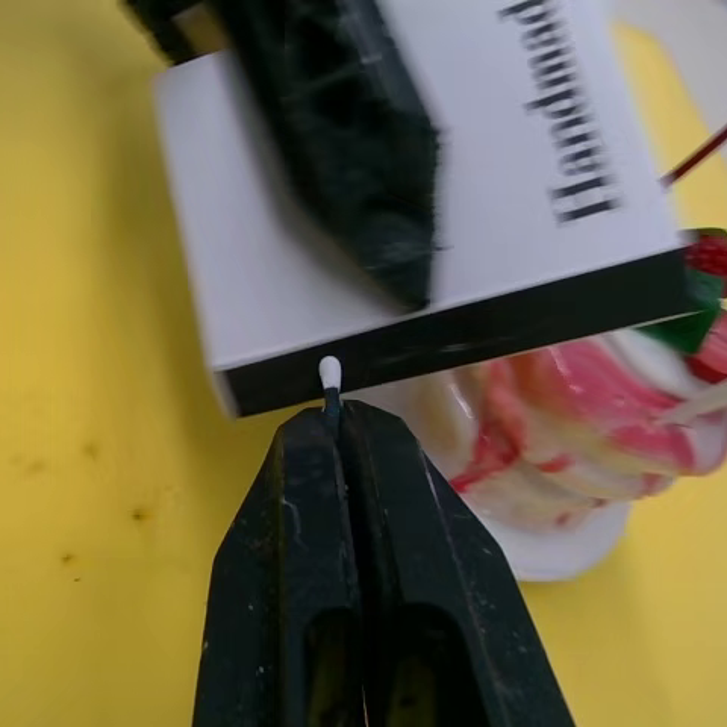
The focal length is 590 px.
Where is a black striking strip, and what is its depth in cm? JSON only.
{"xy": [633, 294], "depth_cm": 9.5}
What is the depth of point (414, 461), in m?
0.078
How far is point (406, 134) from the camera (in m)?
0.094
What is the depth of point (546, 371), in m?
0.144
